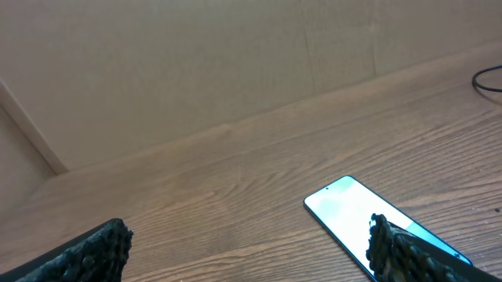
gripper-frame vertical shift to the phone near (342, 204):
12.8 cm down
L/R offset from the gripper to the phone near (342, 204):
10.8 cm right
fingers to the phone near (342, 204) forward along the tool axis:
16.7 cm
